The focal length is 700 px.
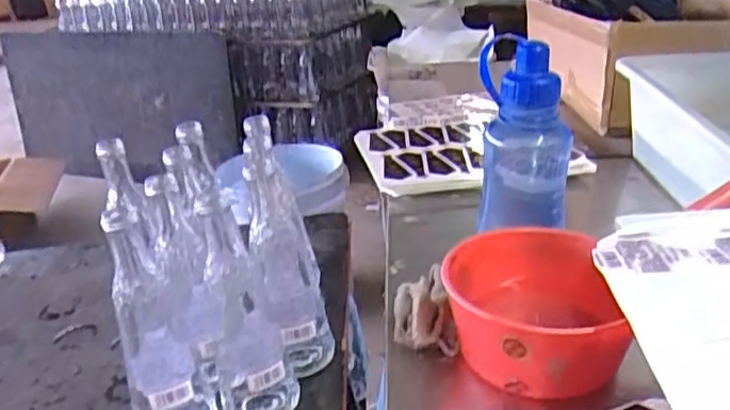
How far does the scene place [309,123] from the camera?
2720 mm

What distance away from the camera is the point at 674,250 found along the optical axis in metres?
0.543

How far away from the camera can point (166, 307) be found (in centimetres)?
64.6

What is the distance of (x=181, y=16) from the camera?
2.549 metres

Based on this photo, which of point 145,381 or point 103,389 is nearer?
point 145,381

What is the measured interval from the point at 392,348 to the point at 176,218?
0.762 ft

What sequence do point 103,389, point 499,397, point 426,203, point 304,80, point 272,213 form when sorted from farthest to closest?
1. point 304,80
2. point 426,203
3. point 103,389
4. point 272,213
5. point 499,397

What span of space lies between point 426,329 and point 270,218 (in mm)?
175

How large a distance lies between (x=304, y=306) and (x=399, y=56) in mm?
1935

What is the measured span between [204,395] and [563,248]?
36.8 centimetres

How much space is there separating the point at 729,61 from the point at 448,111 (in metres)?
0.547

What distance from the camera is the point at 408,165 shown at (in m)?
1.040

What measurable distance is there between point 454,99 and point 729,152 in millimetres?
584

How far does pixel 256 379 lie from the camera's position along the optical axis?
603 mm

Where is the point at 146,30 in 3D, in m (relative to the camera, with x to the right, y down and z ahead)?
(-0.816, -0.656, 2.676)

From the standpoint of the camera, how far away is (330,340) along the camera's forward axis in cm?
72.0

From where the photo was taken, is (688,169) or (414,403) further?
(688,169)

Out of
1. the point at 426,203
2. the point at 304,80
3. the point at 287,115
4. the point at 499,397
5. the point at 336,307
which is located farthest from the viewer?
the point at 287,115

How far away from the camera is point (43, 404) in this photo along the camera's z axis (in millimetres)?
717

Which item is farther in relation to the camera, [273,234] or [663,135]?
[663,135]

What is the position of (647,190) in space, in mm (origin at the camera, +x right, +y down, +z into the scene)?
(433, -23, 1041)

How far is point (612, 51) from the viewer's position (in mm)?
1089

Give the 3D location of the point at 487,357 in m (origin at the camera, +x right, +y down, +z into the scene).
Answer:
(0.098, 0.122, 0.553)
